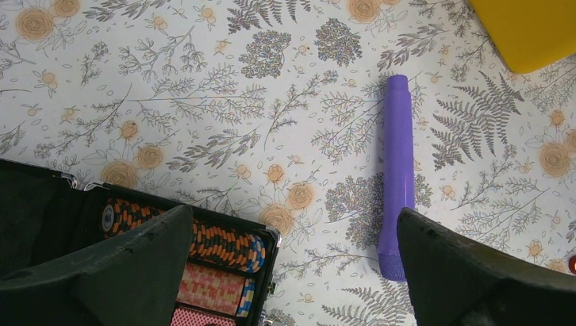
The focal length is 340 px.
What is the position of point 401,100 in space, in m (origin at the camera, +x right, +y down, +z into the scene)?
(0.130, -0.072, 0.389)

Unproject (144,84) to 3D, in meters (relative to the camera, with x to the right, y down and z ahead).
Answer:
(-0.165, -0.091, 0.398)

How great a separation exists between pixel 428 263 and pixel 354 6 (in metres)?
0.397

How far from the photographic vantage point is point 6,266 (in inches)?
12.18

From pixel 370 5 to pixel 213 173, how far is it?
0.942 feet

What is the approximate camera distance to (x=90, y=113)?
0.390m

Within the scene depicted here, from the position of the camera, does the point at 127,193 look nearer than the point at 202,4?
Yes

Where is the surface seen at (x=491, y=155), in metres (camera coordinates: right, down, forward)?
(0.256, -0.009, 0.421)

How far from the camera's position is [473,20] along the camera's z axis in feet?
1.446

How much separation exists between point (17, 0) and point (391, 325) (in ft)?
1.870

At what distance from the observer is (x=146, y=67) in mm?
401

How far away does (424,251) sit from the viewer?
112mm

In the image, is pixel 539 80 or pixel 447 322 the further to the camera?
pixel 539 80

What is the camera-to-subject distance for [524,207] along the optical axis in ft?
1.366

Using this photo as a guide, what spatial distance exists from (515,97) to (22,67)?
0.596 meters

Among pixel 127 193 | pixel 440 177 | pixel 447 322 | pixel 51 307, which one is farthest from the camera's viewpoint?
pixel 440 177

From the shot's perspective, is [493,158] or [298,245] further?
[493,158]

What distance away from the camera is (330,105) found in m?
0.412

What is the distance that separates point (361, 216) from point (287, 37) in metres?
0.234

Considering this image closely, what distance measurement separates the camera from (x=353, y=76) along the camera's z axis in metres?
0.419

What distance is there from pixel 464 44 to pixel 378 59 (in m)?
0.118

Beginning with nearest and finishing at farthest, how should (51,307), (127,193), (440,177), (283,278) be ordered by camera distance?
(51,307), (127,193), (283,278), (440,177)

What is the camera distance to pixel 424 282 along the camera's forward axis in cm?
11.2
